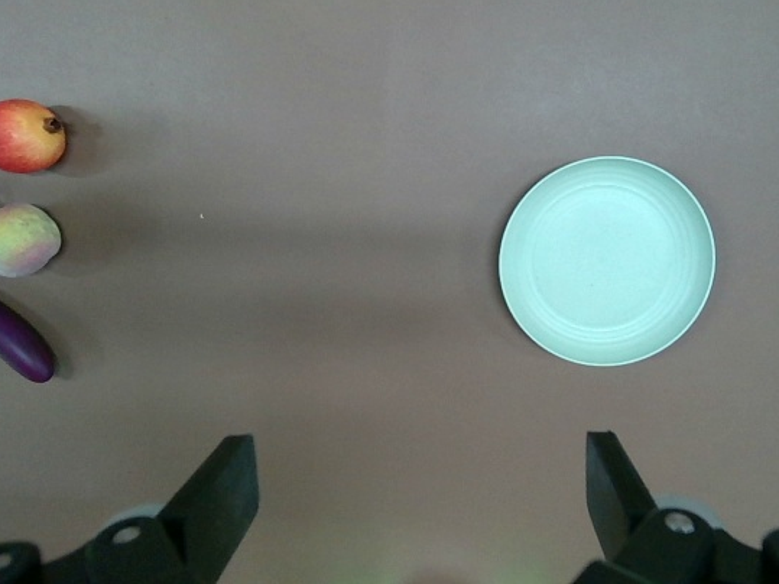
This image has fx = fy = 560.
**What's the range from the camera to the red fruit? (in centimetres)**
Estimated at 57.4 centimetres.

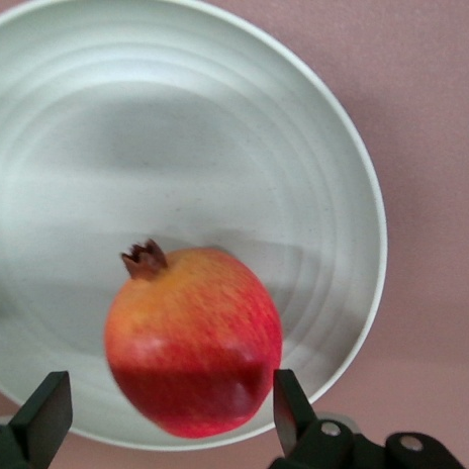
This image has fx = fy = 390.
**What's the range from the camera to the red fruit? (in centimetres)**
Estimated at 14.8 centimetres.

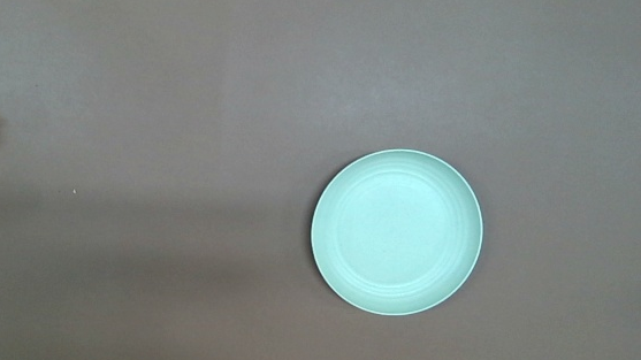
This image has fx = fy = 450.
**What's the range from the camera to the green plate? (in centimetres)**
Estimated at 61.0 centimetres.

